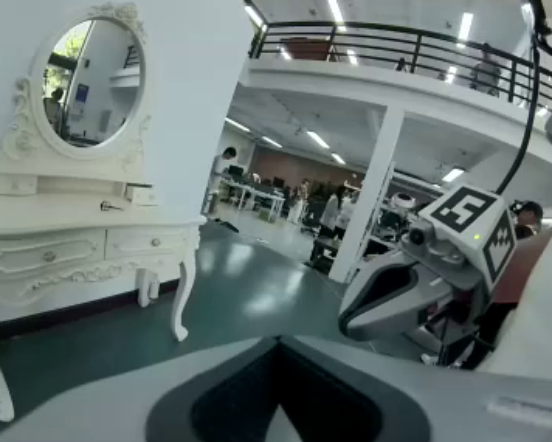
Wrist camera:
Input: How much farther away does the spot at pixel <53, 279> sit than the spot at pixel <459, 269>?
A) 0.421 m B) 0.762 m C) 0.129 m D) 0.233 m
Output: A
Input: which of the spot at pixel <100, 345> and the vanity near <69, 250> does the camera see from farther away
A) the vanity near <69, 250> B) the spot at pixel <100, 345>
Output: B
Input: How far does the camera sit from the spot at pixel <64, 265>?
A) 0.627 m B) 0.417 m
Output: A
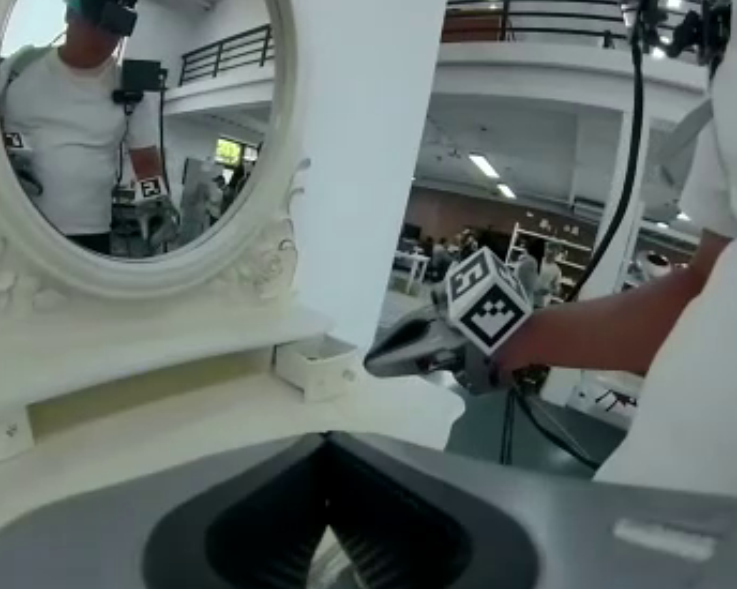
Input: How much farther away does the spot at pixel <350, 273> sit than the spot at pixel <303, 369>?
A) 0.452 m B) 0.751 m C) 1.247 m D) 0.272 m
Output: A
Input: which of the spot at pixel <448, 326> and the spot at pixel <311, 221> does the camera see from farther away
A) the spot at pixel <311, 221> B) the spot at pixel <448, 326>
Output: A
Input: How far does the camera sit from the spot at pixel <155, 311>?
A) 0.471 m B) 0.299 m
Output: A
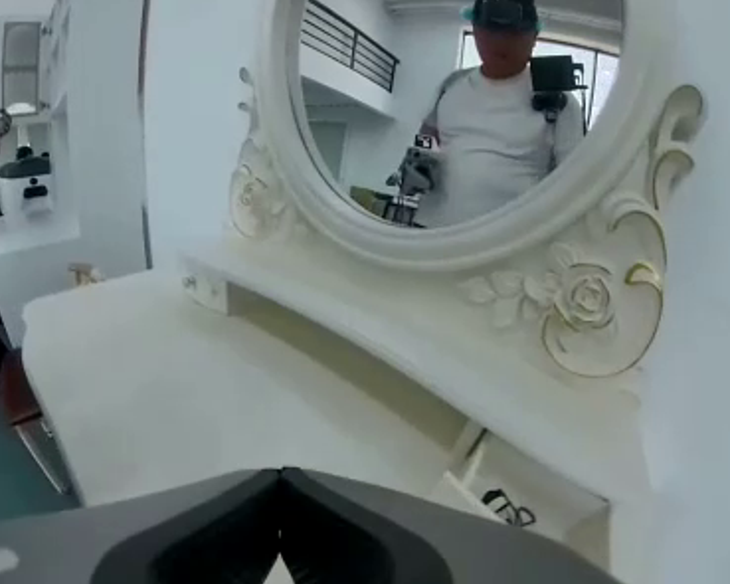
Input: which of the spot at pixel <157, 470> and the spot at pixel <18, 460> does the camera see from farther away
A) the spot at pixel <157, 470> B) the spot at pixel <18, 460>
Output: B
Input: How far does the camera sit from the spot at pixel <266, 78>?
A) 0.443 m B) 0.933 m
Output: A
